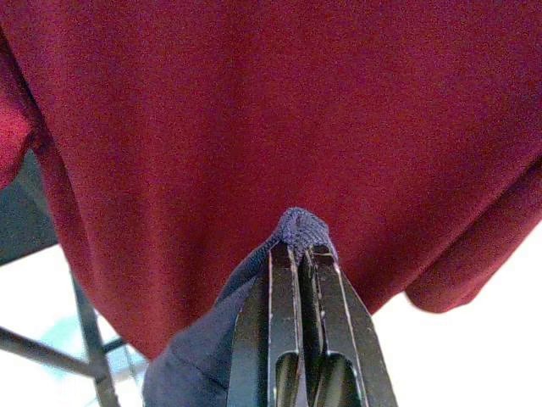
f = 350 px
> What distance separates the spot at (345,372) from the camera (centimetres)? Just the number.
6.5
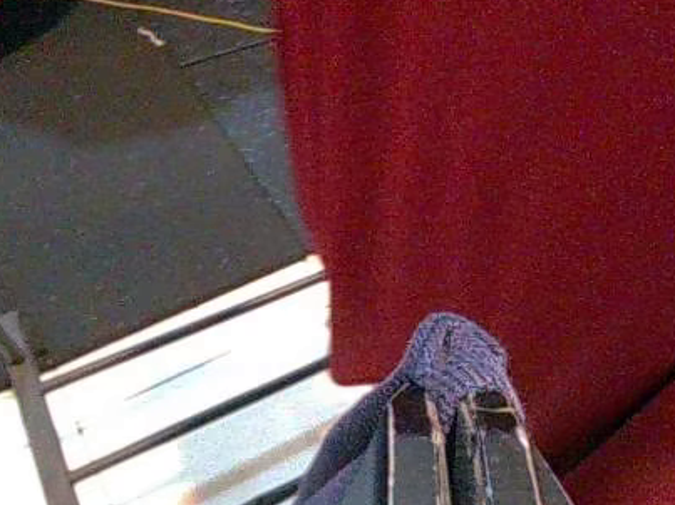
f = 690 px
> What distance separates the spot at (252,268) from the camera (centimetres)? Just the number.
96.1
